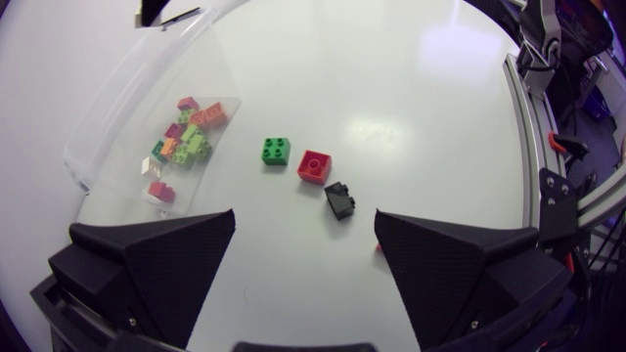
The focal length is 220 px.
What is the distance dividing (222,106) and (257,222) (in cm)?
19.0

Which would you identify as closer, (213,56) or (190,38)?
(190,38)

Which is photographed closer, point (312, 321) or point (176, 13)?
point (312, 321)

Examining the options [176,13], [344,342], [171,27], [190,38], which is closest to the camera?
[344,342]

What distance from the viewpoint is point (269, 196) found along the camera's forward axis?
0.912ft

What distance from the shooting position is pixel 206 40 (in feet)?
0.82

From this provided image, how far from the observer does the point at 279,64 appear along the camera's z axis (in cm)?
41.1

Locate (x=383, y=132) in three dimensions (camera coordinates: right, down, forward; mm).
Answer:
(109, -37, 286)

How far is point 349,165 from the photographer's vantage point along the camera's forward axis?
0.27 meters

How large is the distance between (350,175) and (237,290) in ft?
0.66

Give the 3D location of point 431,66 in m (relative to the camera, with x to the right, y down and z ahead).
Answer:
(0.232, -0.168, 0.329)

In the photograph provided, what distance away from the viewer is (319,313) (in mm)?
197

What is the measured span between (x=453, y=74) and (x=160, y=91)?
44.8 cm

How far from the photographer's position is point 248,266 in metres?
0.24

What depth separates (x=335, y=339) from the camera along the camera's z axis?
6.97 inches

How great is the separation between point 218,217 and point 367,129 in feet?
0.82

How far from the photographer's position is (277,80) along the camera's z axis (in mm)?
385
